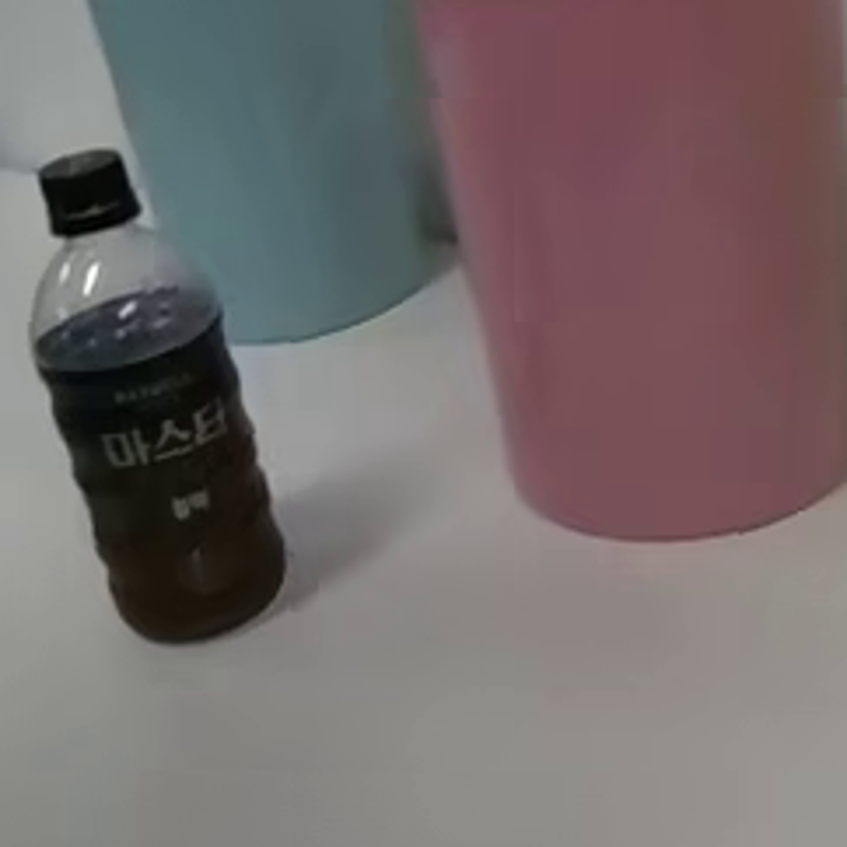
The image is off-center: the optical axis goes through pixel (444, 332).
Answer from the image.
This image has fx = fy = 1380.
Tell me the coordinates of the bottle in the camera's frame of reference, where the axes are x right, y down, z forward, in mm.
(-103, 22, 475)
